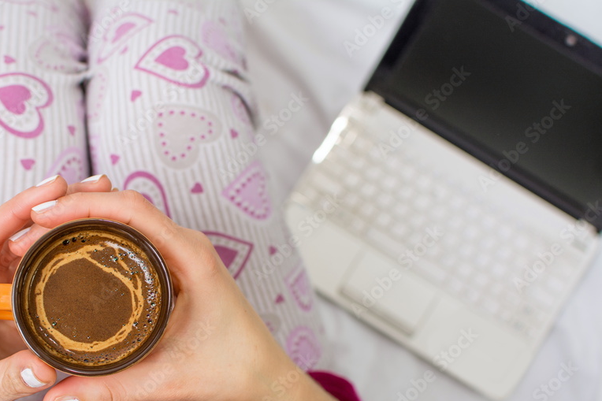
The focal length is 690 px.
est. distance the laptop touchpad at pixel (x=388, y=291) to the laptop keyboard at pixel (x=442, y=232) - 70 mm
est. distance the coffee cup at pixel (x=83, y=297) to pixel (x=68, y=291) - 8 mm
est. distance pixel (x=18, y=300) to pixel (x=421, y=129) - 420 mm
